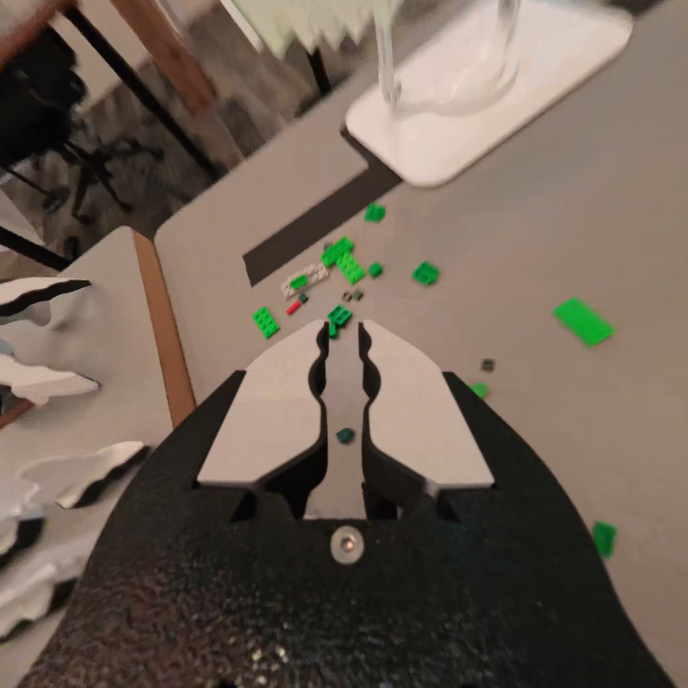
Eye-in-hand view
point <286, 19> camera distance: 16.9 cm
additional distance point <209, 296> beyond point <544, 478>: 25.3 cm
nearest pick (point <158, 250>, point <284, 278>): point <284, 278>
distance camera to point <464, 613>: 4.2 cm
point <259, 565> depth estimate: 4.7 cm
